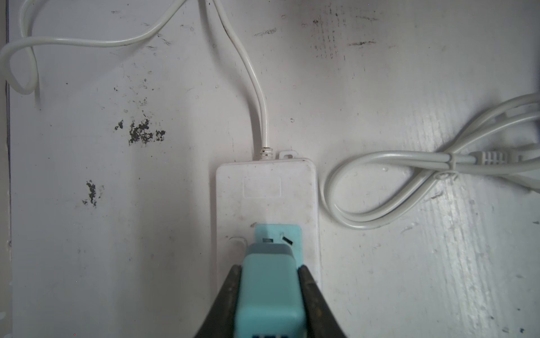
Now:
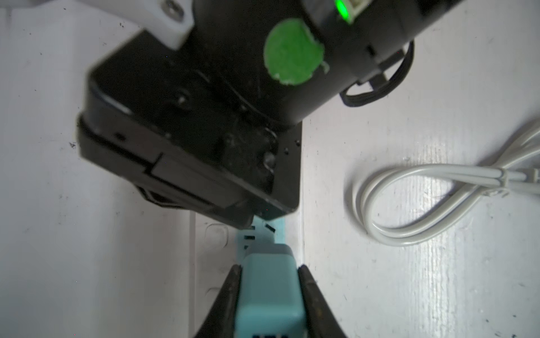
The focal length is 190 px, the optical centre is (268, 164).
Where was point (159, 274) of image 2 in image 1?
[173, 312]
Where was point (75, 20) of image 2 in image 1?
[76, 92]
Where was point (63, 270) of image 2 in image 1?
[87, 320]
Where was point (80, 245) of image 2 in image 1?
[100, 294]
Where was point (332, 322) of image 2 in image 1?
on the gripper
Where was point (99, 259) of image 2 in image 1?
[118, 305]
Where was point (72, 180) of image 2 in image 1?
[87, 234]
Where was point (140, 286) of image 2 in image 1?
[157, 326]
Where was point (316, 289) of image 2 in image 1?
on the gripper
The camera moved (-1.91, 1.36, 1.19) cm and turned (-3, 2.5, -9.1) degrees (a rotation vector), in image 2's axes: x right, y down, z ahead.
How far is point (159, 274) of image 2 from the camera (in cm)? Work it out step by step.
In image 1: (173, 312)
Lens distortion: small, but non-square pixels can throw off triangulation
Depth by eye ≈ 17.5 cm
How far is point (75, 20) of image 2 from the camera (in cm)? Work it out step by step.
In image 1: (76, 92)
Lens distortion: small, but non-square pixels can throw off triangulation
Depth by eye ≈ 20.4 cm
